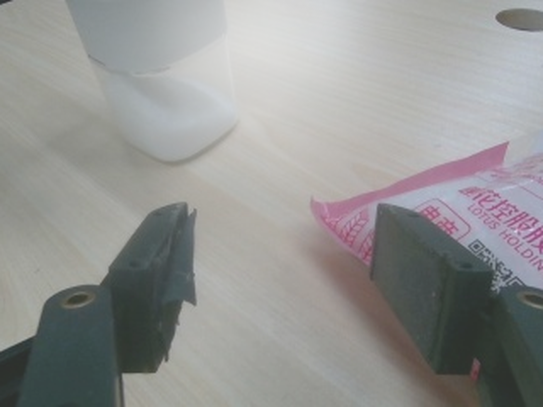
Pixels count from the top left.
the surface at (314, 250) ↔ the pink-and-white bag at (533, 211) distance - 0.092 m.
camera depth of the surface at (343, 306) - 0.170 m.
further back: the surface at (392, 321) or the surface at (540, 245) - The surface at (392, 321).
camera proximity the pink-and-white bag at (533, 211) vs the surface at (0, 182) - The pink-and-white bag at (533, 211).
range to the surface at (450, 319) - 0.072 m.
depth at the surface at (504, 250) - 0.126 m.
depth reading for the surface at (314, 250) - 0.190 m.
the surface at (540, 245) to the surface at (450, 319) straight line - 0.073 m.
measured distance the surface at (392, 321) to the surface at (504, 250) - 0.058 m.
